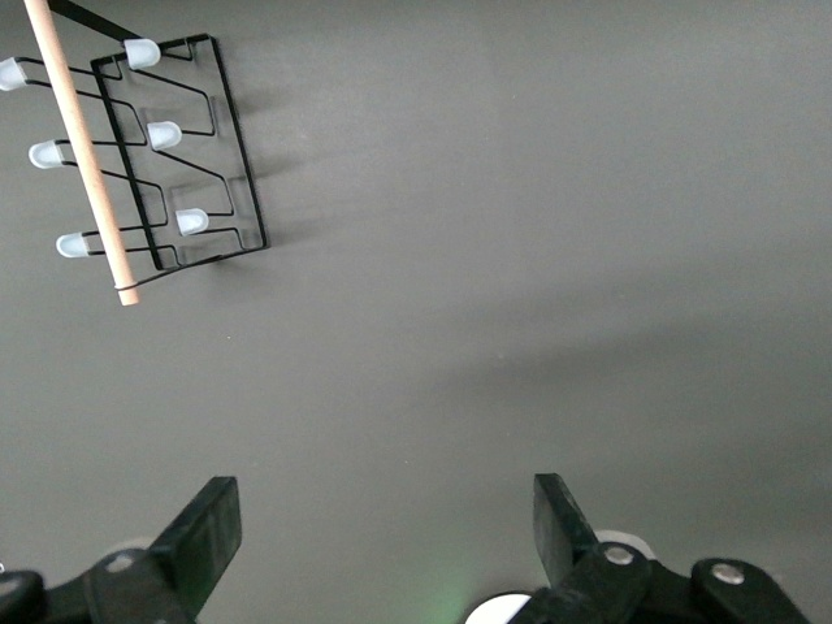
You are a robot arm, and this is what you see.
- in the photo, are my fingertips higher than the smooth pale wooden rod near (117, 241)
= no
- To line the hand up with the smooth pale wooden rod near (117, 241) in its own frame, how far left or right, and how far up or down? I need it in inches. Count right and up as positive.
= [-9, 4]
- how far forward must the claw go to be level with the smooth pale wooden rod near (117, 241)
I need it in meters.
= 0.26
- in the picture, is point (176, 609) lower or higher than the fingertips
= lower
